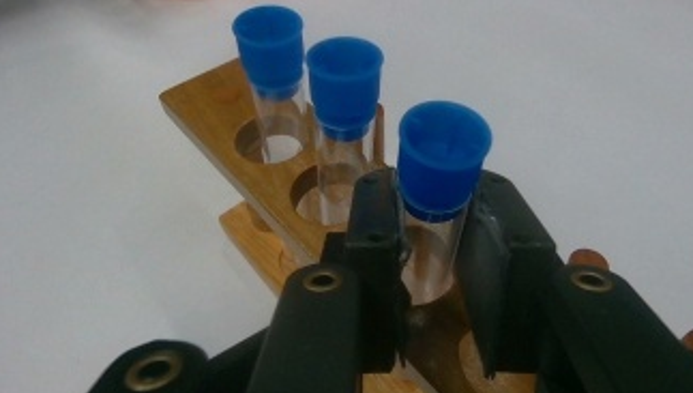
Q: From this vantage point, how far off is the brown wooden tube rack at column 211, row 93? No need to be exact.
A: approx. 0.16 m
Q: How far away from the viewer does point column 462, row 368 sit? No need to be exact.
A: approx. 0.08 m
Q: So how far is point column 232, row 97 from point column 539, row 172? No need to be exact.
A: approx. 0.16 m
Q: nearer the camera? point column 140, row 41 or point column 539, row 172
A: point column 539, row 172
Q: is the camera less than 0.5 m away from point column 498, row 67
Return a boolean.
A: true
